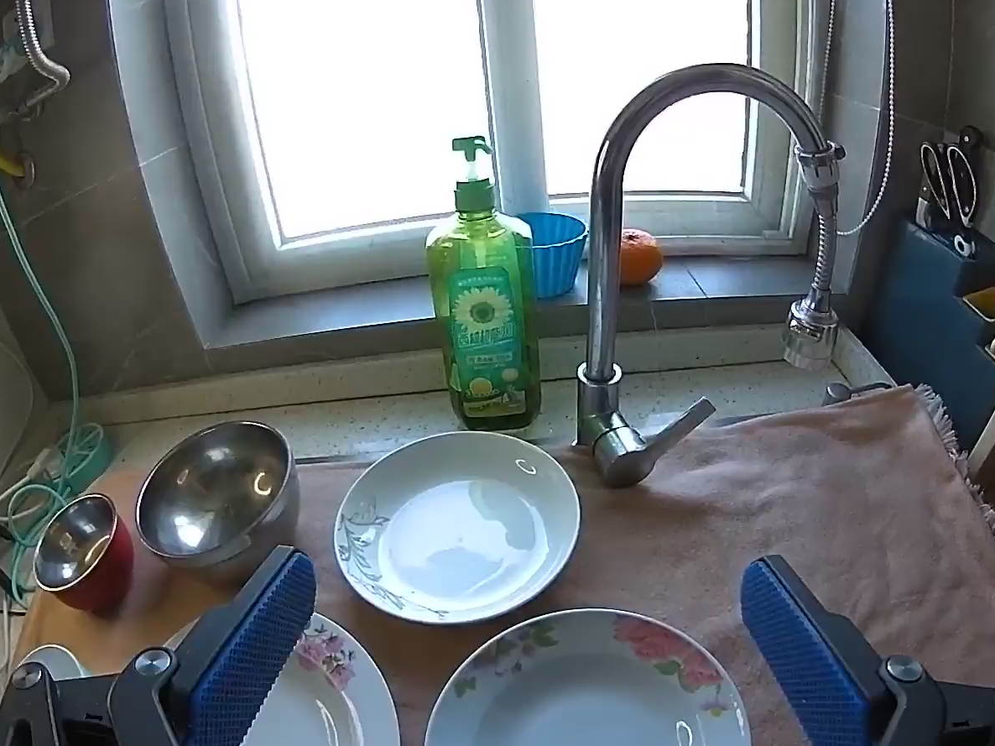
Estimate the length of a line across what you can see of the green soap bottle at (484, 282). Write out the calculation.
Real size: about 8.8 cm
Edge pixels: (430, 286), (533, 280)
Size in pixels = sqrt((533 - 430)^2 + (286 - 280)^2) = 103 px
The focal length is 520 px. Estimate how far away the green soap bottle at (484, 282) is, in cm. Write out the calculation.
Depth = focal length * real size / size in pixels = 520 * 8.8 / 103 = 44.4 cm
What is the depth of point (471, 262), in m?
0.407
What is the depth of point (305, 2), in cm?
42.0
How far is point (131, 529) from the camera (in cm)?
38.8
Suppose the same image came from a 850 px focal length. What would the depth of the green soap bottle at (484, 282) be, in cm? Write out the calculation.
Depth = focal length * real size / size in pixels = 850 * 8.8 / 103 = 72.6 cm
